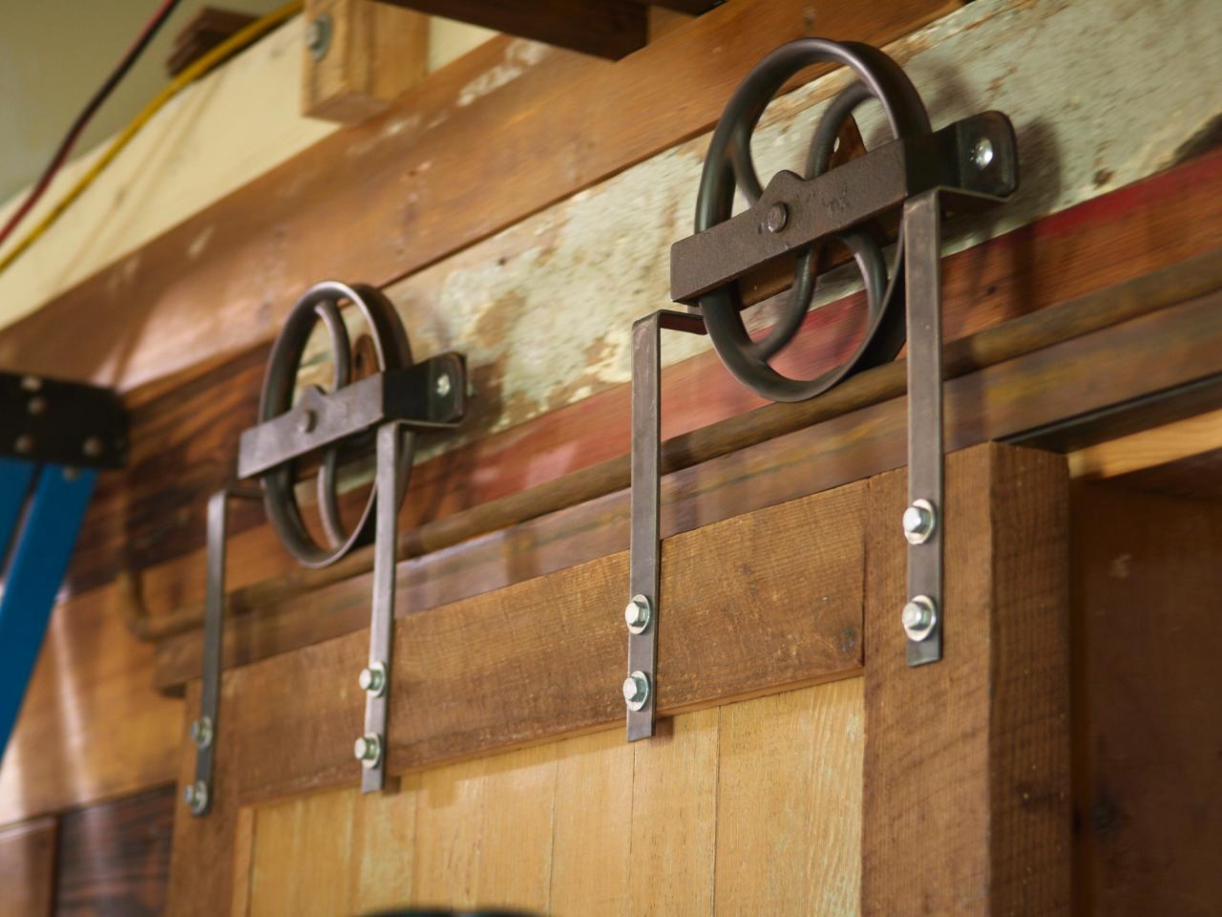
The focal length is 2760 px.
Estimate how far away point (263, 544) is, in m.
2.045
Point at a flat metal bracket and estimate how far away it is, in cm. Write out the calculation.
Pixel: (649, 515)
Edge pixels: (634, 738), (660, 309)
Apparent span = sqrt((660 - 634)^2 + (738 - 309)^2) = 430 px
Physical span: about 24.1 cm
Distance from the camera = focal length * physical span / apparent span = 2760 * 24.1 / 430 = 154.7 cm
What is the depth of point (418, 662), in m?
1.744
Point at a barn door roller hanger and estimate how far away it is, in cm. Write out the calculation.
Pixel: (810, 244)
Edge pixels: (653, 733), (887, 57)
Apparent span = sqrt((887 - 653)^2 + (733 - 57)^2) = 715 px
Physical span: about 38.1 cm
Distance from the camera = focal length * physical span / apparent span = 2760 * 38.1 / 715 = 147.1 cm
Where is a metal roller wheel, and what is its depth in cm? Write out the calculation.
Pixel: (856, 241)
Edge pixels: (786, 400), (823, 40)
Apparent span = sqrt((823 - 786)^2 + (400 - 40)^2) = 362 px
Physical span: about 19.7 cm
Distance from the camera = focal length * physical span / apparent span = 2760 * 19.7 / 362 = 150.2 cm
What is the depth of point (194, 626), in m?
2.029
